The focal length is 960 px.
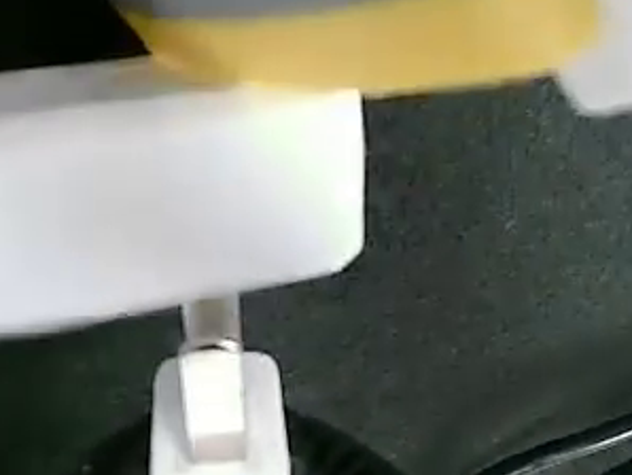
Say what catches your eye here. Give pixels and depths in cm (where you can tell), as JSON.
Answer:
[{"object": "small white two-prong plug", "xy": [217, 446], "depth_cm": 10.9}, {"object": "yellow band", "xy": [387, 37]}, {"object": "white socket block", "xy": [88, 198], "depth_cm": 8.7}]

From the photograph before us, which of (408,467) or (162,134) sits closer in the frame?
(162,134)

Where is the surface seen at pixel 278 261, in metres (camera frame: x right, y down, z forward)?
(-0.004, 0.002, 0.098)

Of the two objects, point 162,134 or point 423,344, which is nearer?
point 162,134

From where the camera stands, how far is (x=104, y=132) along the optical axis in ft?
0.28

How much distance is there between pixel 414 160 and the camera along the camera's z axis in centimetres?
16.5

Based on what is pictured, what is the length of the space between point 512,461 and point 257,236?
0.522 ft

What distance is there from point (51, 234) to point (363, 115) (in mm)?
74

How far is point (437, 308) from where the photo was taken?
190 millimetres

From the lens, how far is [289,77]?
86mm

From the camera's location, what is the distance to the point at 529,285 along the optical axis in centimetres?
20.7

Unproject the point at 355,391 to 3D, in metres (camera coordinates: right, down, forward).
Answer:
(0.008, 0.030, 0.186)

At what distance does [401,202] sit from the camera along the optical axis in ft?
0.55

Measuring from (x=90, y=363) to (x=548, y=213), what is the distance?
4.01 inches

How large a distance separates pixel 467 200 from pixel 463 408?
2.25 inches

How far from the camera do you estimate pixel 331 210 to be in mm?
97

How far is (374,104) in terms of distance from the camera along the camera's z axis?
6.01 inches
